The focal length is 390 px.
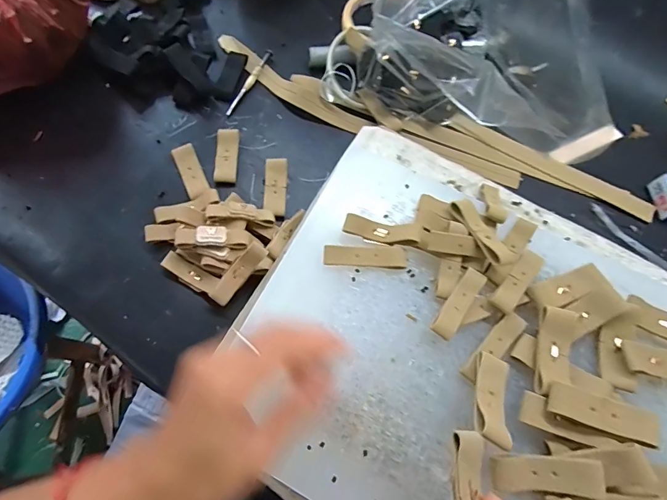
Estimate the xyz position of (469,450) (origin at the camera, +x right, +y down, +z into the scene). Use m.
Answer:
(0.074, 0.111, 0.228)

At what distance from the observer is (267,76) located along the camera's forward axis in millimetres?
423

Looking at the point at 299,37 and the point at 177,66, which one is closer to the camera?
the point at 177,66

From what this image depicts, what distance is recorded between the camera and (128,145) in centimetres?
37.6

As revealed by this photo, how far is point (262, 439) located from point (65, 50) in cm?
41.1

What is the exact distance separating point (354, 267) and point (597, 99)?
0.35 m

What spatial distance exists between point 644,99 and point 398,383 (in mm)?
418

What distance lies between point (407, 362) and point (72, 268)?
0.30m

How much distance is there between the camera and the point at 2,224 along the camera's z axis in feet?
1.10

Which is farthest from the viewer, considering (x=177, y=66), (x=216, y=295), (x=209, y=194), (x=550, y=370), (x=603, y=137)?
(x=603, y=137)

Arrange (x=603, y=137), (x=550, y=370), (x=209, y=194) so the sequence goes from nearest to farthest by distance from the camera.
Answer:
(x=550, y=370), (x=209, y=194), (x=603, y=137)

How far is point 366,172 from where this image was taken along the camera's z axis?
0.34 m

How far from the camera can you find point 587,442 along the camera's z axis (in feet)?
0.87

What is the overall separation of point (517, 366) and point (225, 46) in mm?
425

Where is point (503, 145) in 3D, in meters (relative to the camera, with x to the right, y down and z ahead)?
(0.170, -0.107, 0.420)

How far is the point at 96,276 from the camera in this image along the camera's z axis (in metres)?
0.33

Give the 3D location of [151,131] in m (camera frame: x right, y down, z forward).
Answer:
(-0.188, -0.122, 0.386)

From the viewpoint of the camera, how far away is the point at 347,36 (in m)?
0.41

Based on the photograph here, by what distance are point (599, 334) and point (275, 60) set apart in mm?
398

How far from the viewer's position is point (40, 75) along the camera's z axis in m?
0.36

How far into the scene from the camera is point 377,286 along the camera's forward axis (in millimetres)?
307

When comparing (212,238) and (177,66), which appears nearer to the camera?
(212,238)

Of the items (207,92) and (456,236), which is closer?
(456,236)
